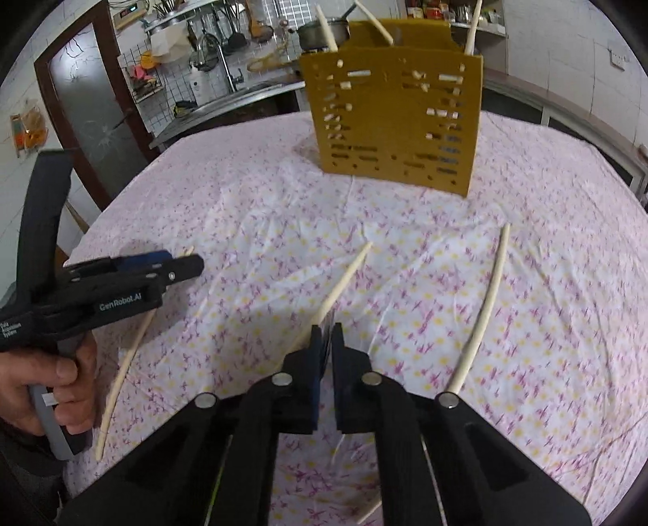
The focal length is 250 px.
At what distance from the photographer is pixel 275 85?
852 mm

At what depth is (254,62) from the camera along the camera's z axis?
0.999 metres

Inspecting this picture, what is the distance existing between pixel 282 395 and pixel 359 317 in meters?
0.076

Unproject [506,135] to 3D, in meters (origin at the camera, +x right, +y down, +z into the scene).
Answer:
(0.279, -0.201, 0.267)

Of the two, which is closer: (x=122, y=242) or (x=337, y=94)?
(x=337, y=94)

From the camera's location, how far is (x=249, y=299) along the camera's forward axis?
0.161 metres

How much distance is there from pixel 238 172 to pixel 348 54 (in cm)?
19.8

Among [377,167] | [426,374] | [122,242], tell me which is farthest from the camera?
[122,242]

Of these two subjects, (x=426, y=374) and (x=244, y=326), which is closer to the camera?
(x=426, y=374)

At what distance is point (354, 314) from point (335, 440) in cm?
7.1

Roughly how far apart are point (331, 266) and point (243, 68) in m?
1.445

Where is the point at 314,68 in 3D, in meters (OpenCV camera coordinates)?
(-0.008, -0.164, 0.160)

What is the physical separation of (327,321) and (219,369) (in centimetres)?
7.3

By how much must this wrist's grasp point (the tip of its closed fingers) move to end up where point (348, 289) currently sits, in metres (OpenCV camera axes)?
(0.013, -0.022, 0.023)

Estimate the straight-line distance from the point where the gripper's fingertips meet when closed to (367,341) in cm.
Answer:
2.2

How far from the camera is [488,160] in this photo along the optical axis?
0.743 feet

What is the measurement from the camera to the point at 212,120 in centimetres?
81.2

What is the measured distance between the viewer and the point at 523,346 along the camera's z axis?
0.345 ft

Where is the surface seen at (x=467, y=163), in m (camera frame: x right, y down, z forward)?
(0.117, -0.084, 0.168)

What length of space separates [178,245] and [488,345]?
265mm

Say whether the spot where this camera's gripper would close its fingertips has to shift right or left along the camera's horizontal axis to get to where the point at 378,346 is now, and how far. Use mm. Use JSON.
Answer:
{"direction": "right", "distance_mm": 27}

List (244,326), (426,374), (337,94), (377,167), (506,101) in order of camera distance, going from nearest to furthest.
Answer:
1. (426,374)
2. (244,326)
3. (337,94)
4. (377,167)
5. (506,101)

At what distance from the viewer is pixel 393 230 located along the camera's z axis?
7.02 inches

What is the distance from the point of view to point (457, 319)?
126 millimetres

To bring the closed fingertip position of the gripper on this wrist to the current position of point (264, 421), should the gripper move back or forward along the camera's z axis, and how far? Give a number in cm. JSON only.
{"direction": "back", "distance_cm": 7.0}

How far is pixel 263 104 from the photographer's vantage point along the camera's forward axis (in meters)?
0.866

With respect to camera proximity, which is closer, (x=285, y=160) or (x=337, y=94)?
(x=337, y=94)
